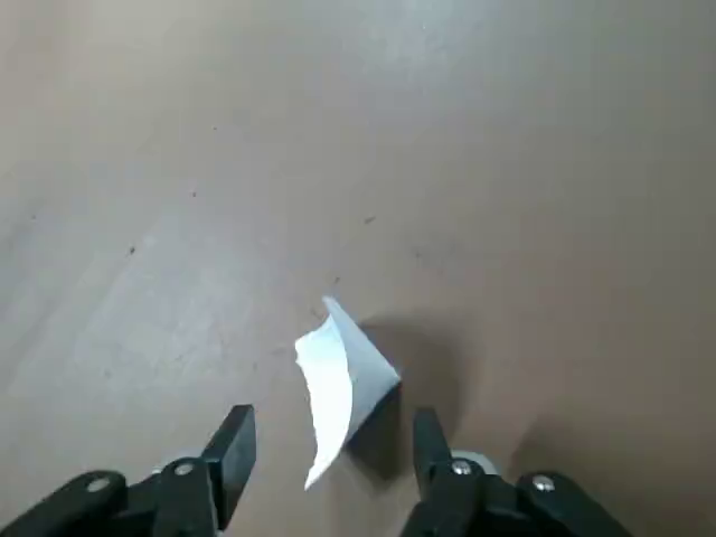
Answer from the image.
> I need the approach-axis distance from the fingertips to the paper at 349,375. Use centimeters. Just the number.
0.9
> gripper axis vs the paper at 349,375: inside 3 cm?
yep
